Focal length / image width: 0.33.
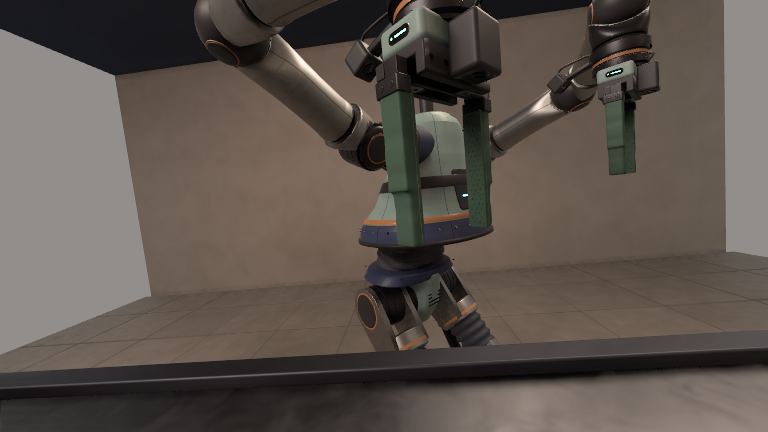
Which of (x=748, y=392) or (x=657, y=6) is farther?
(x=657, y=6)

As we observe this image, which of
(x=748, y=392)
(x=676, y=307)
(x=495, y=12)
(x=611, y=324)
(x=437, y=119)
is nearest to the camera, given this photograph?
(x=748, y=392)

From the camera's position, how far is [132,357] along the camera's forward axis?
204.3 centimetres

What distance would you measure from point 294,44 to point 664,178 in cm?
445.5

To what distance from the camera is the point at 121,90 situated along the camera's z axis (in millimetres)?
3400

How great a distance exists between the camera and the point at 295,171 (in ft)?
10.92

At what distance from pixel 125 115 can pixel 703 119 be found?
6.78m

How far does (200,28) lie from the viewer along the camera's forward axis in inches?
13.04

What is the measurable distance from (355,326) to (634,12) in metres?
2.23

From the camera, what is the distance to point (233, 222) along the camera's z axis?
3.44 m

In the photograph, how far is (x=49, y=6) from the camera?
7.354 ft

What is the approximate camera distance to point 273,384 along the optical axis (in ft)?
1.17

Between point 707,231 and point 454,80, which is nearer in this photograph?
point 454,80

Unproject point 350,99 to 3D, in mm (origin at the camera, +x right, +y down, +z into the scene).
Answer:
(-397, -1381, 3213)

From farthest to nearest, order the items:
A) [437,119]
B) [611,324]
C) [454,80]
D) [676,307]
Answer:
1. [676,307]
2. [611,324]
3. [437,119]
4. [454,80]

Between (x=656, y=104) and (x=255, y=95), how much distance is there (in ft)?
15.02

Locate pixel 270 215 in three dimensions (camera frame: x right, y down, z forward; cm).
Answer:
(-142.1, -0.6, 339.5)

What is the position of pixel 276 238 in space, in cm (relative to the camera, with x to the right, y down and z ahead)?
(-135.3, 28.3, 341.3)

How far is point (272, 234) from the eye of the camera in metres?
3.41

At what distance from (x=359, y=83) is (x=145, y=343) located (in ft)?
10.69

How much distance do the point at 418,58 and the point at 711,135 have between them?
4.61m

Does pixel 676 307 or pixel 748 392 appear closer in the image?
pixel 748 392

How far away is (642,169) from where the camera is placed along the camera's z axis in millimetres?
3050
